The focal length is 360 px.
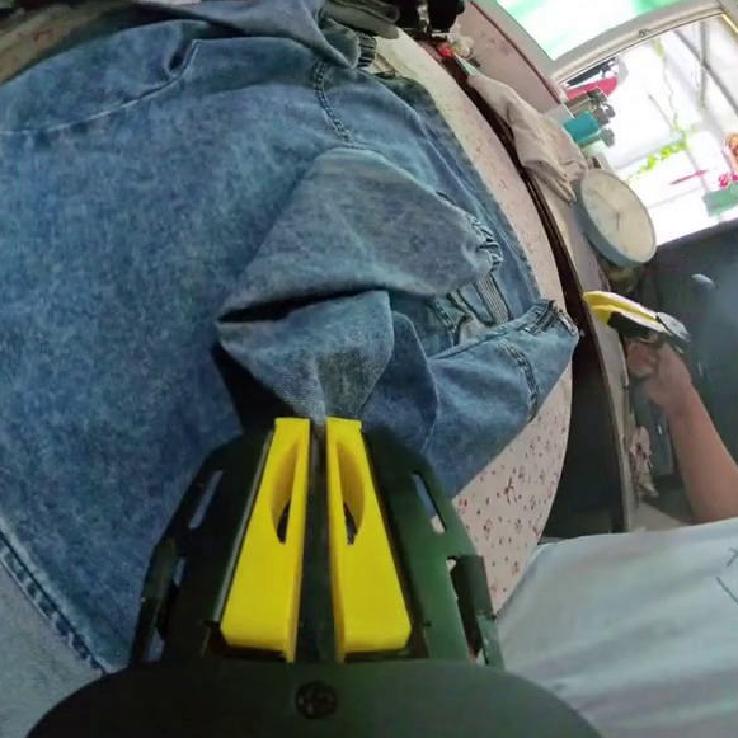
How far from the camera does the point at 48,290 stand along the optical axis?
130mm

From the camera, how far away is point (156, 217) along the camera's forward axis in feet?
0.594

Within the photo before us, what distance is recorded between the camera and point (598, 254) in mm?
929

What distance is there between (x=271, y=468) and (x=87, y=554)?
11.8 centimetres

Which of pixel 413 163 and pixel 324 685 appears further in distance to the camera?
pixel 413 163

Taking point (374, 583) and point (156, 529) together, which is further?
point (156, 529)

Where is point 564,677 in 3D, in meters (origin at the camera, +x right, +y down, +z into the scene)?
(0.193, 0.265, 0.218)

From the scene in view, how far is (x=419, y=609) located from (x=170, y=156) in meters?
0.279

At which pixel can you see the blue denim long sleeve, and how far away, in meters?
[125, 225], 0.169 meters

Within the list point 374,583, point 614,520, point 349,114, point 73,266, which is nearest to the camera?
point 374,583

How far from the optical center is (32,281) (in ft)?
0.406

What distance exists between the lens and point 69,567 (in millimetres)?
106

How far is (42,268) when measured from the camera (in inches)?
5.11

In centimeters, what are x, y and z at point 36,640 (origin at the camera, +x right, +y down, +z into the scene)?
(-14.6, 11.7, 7.9)

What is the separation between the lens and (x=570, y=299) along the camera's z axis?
27.29 inches

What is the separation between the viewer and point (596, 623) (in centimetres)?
25.9

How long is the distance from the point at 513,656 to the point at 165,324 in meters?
0.408

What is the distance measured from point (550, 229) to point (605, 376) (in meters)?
0.324
